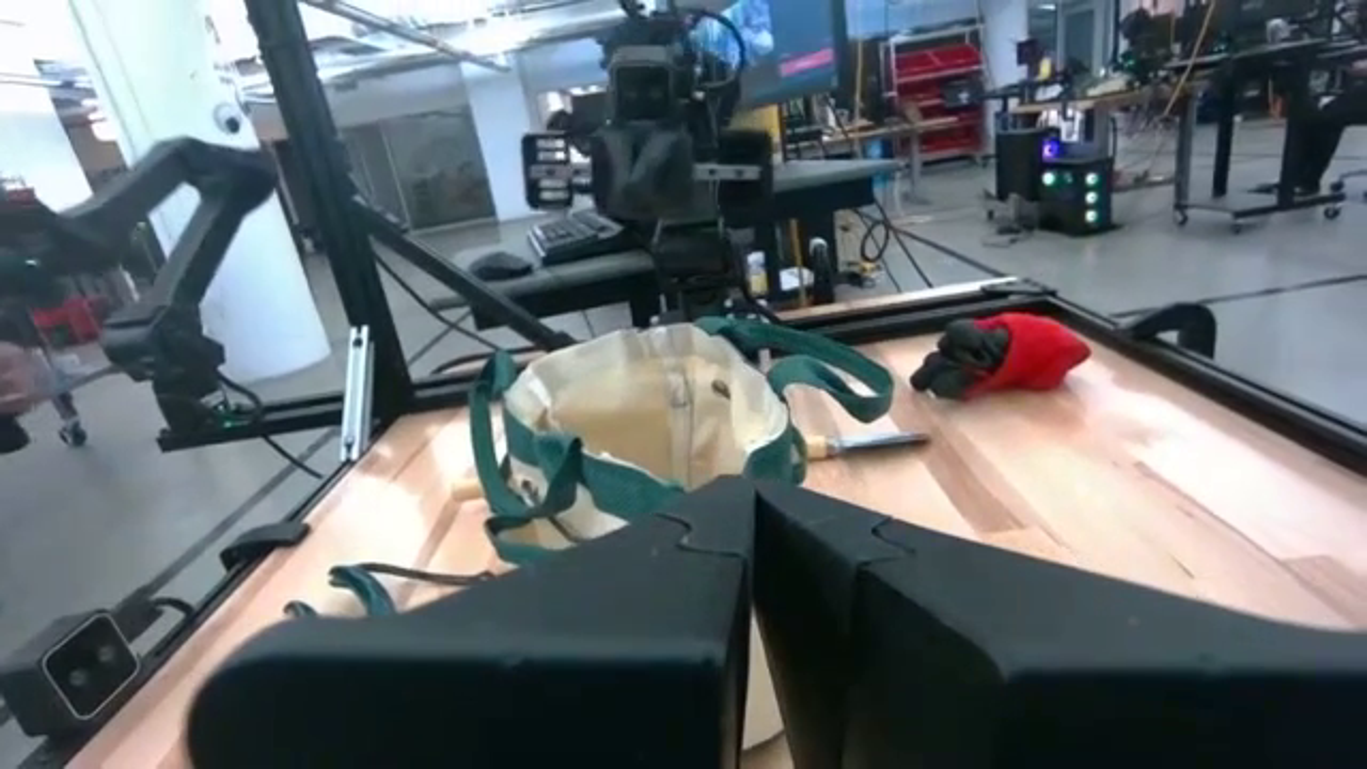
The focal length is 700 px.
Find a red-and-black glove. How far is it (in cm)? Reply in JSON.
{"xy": [1013, 351], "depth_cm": 57.1}
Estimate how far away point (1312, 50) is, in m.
3.571
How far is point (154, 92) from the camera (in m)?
3.153
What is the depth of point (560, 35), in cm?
427.4
